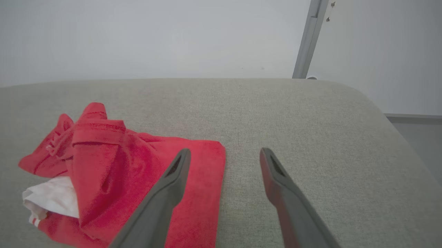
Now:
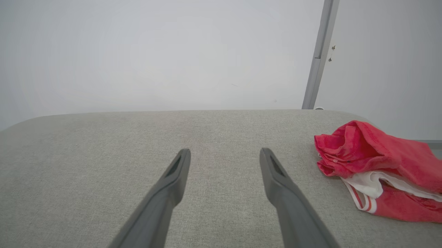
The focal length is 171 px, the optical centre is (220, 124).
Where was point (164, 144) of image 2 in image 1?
[124, 119]
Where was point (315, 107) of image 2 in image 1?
[308, 76]
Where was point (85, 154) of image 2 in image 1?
[37, 131]
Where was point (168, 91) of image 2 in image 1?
[142, 55]
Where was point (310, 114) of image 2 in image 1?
[297, 85]
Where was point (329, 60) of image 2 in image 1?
[327, 19]
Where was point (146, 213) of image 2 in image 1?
on the gripper
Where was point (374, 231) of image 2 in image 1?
[344, 225]
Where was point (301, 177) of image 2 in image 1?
hidden
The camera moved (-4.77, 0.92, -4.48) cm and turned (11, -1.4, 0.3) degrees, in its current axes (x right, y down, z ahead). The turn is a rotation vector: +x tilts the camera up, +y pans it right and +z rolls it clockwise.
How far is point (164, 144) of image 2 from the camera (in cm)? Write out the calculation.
Same point in image 1: (124, 119)
Lens distortion: small
Corrected for the turn = (124, 119) rotated by (-11, 1.4, -0.3) degrees = (128, 152)
Parallax in x = 128 - 164 = -36 px
Pixels from centre = 128 - 220 = -92 px
Depth = (focal length · move right - pixels from centre · move ahead) / parallax = (171 · (-4.77) - (-92) · (-4.48)) / (-36) = (-815.67 - 412.16) / (-36) = -1227.83 / (-36) = 34.1 cm
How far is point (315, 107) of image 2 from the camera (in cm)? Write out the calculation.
Same point in image 1: (308, 76)
Lens distortion: small
Corrected for the turn = (308, 76) rotated by (-11, 1.4, -0.3) degrees = (310, 109)
Parallax in x = 310 - 315 = -5 px, too small to triangulate
Estimated depth ≈ 64.9 cm
